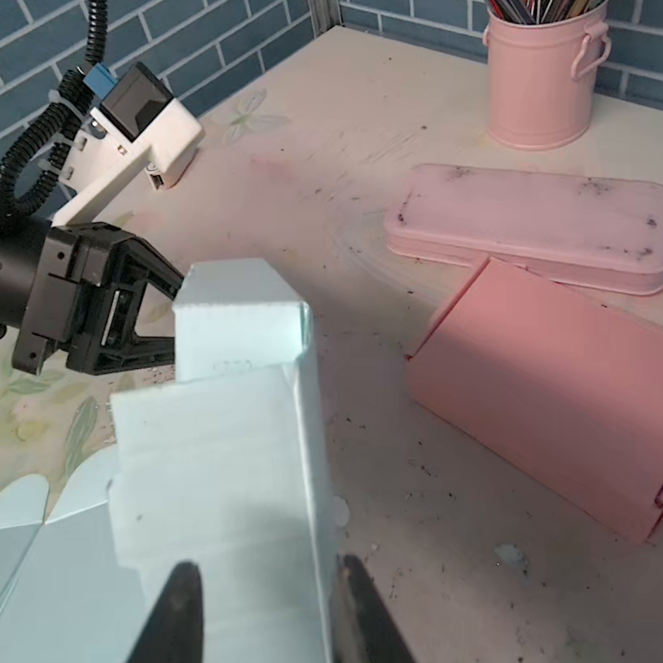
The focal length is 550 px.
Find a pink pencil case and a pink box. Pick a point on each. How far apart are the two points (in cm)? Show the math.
Pink pencil case: at (579, 230), depth ~ 40.9 cm
Pink box: at (590, 396), depth ~ 31.6 cm
Gap in the image plane ~ 10.7 cm
Depth gap = 40.9 - 31.6 = 9.3 cm
Straight-line distance = sqrt(gap in the image plane**2 + depth gap**2) = sqrt(10.7**2 + 9.3**2) = 14.2 cm
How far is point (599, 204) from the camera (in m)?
0.42
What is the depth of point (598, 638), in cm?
27.8
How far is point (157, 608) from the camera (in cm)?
8.2
